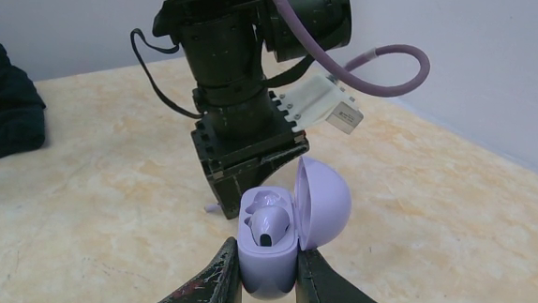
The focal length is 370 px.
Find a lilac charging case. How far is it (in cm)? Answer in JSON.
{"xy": [278, 223], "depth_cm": 12.4}
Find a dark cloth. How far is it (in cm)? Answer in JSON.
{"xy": [14, 106], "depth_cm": 47.7}
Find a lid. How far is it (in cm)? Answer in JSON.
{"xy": [322, 193], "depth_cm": 12.0}
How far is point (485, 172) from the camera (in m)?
0.537
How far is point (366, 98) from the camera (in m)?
0.697
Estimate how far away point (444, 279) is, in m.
0.368
